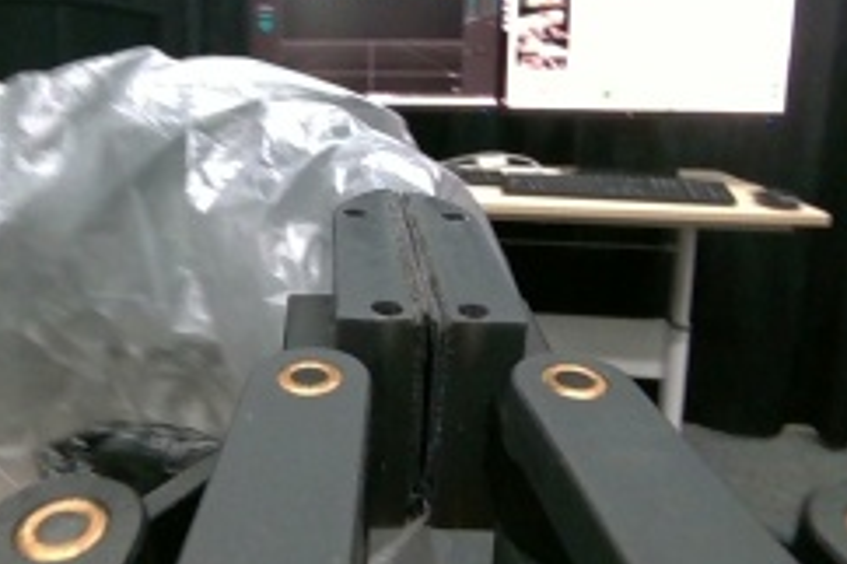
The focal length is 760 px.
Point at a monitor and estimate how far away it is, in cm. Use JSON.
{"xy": [379, 22], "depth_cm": 183.0}
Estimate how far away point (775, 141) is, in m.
1.870
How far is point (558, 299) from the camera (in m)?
1.977
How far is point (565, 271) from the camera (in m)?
1.960
